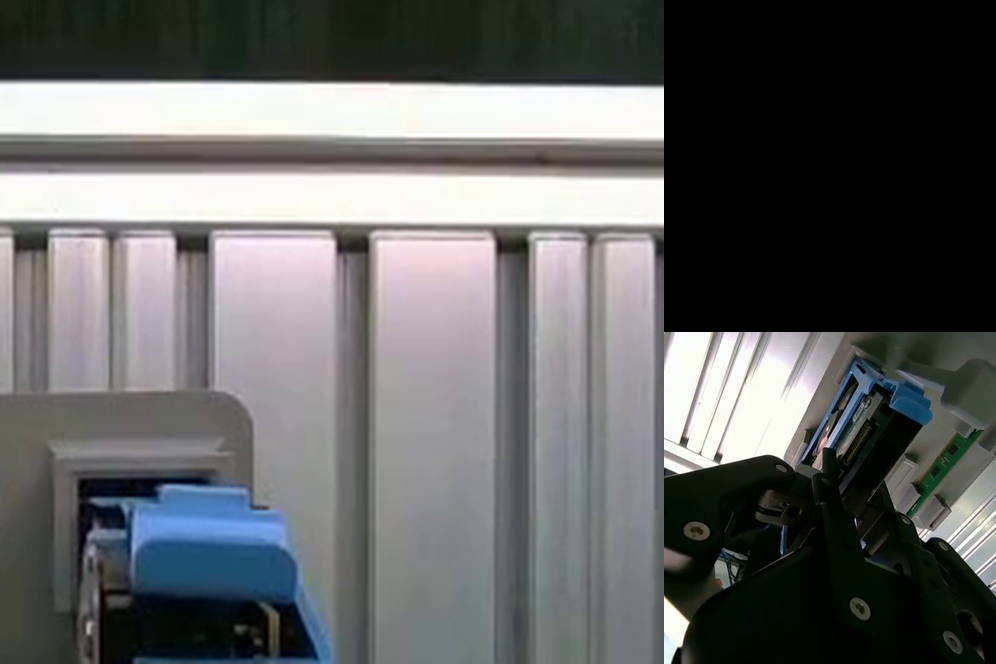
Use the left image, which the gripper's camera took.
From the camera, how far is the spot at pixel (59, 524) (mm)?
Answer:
281 millimetres.
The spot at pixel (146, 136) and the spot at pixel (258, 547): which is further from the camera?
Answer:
The spot at pixel (146, 136).
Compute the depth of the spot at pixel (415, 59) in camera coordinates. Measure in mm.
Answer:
1192 millimetres.
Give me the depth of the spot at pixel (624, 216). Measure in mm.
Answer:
335 millimetres.
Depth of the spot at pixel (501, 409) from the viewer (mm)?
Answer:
329 millimetres.
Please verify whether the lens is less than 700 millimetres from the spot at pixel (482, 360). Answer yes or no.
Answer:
Yes.
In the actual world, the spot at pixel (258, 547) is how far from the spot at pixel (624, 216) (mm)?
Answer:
221 millimetres.
